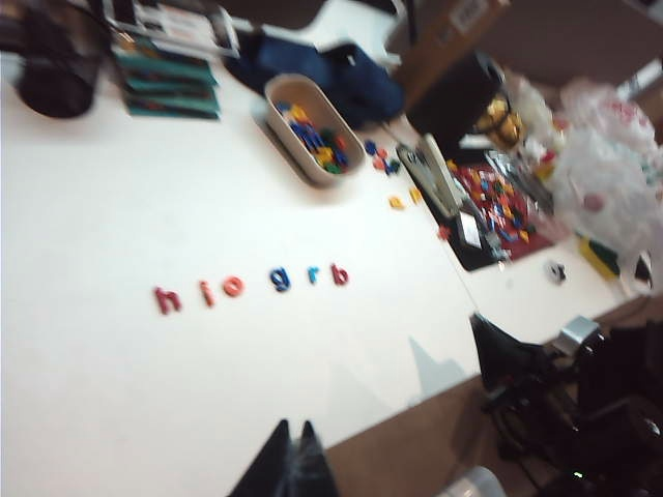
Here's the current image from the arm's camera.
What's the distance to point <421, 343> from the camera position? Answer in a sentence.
Measured from the camera, point <421, 343> is 68.5 cm away.
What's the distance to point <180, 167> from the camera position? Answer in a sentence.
Measured from the camera, point <180, 167> is 61.4 cm away.
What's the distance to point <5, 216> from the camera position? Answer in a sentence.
Measured from the camera, point <5, 216> is 46.8 cm away.
